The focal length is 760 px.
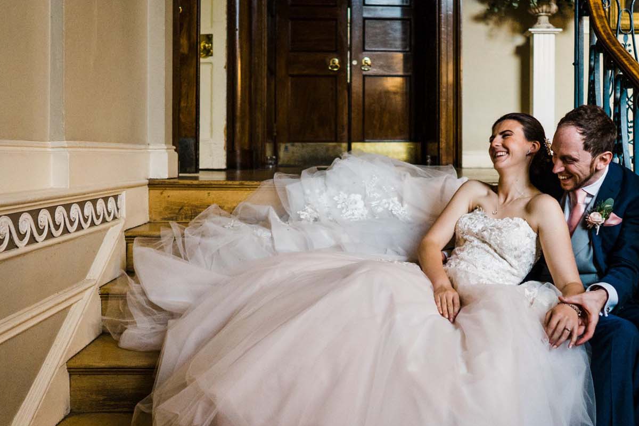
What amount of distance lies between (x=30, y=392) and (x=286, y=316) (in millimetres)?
888

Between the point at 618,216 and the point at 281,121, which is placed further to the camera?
the point at 281,121

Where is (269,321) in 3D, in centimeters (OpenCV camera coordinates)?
(-14, 30, 211)

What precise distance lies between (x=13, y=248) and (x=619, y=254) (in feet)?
6.00

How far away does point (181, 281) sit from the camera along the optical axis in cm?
267

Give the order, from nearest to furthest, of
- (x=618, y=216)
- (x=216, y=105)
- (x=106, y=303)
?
(x=618, y=216), (x=106, y=303), (x=216, y=105)

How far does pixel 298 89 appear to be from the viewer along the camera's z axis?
23.3 feet

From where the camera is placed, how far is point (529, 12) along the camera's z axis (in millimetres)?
6355

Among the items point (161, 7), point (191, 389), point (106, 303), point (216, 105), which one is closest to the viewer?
point (191, 389)

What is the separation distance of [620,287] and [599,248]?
19 centimetres

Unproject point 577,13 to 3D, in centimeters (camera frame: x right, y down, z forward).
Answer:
(117, -91, 341)

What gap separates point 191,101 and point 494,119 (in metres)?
2.66

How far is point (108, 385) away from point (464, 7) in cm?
485

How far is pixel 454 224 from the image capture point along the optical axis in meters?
2.66

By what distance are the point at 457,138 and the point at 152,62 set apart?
9.75ft

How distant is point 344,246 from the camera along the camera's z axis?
9.36 ft

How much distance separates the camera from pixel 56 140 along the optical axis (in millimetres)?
2732

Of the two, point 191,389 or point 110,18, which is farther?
point 110,18

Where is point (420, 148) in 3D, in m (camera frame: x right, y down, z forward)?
(0.92, -0.58, 6.89)

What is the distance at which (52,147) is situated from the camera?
107 inches

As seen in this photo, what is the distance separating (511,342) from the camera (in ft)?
6.29

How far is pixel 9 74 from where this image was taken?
2.41 meters

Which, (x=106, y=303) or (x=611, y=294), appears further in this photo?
(x=106, y=303)
